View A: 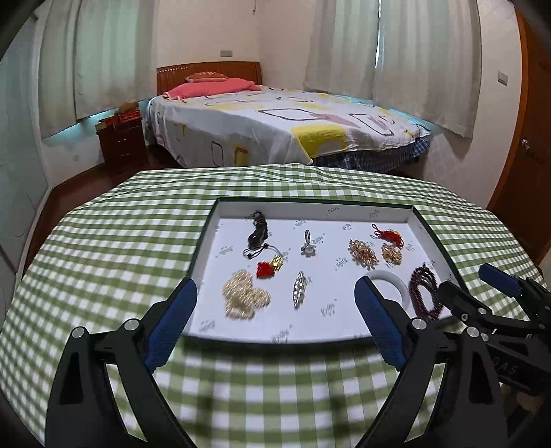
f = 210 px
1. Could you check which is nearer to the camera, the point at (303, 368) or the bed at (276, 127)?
the point at (303, 368)
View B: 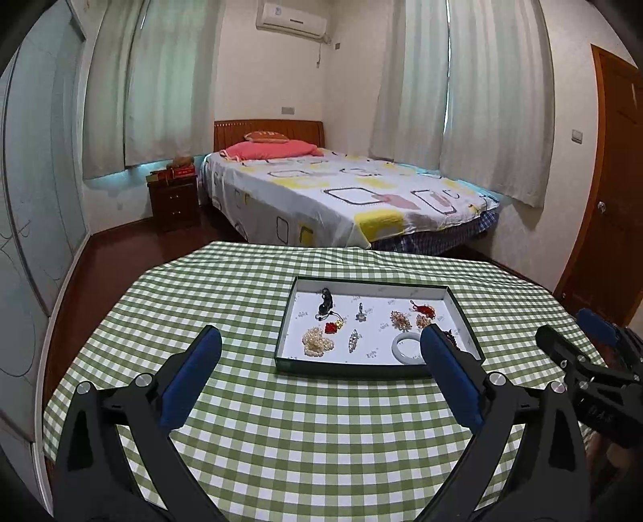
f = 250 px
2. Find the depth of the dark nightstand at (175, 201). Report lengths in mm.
1857 mm
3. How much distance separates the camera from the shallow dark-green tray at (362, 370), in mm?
321 mm
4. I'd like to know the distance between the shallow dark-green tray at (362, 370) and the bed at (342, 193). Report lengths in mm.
784 mm
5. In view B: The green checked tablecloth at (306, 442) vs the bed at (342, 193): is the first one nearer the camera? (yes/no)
yes
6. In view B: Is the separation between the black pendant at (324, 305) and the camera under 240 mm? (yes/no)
no
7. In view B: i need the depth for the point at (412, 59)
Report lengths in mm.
1511 mm
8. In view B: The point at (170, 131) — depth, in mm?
1769 mm
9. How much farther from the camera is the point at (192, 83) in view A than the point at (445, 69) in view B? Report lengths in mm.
294 mm
